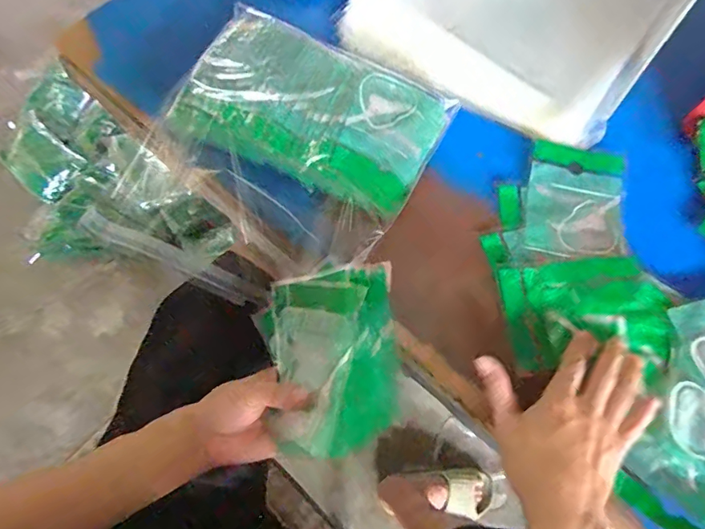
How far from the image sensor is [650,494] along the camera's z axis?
38.3 cm

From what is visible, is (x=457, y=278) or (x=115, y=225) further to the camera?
(x=115, y=225)

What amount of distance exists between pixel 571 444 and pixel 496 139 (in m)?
0.325

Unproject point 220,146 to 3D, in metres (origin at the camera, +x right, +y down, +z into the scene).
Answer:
(-0.128, -0.115, 0.464)

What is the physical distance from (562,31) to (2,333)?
1.337 meters

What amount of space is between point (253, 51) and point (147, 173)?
2.293ft

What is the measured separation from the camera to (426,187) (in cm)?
48.4

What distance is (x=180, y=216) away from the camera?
1161 millimetres

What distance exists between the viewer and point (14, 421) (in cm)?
108.6

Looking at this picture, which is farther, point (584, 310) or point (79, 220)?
point (79, 220)

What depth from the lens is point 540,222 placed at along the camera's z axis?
1.596ft

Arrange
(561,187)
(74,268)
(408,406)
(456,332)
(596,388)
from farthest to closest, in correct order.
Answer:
(74,268) → (408,406) → (561,187) → (456,332) → (596,388)

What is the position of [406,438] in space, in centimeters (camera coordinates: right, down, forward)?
(12.6, 40.2, 107.6)

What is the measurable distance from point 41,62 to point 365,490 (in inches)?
61.37

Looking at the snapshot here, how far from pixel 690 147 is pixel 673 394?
289 mm

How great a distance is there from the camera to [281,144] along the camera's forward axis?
17.88 inches

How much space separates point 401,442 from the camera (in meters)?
1.075

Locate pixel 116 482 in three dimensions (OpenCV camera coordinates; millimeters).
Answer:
(-187, 173, 381)

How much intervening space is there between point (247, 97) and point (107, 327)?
0.951m

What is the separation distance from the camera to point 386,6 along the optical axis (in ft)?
1.931

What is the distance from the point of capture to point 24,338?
115.4cm

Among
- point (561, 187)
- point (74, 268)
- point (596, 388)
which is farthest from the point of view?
point (74, 268)

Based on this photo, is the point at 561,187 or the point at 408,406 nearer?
the point at 561,187
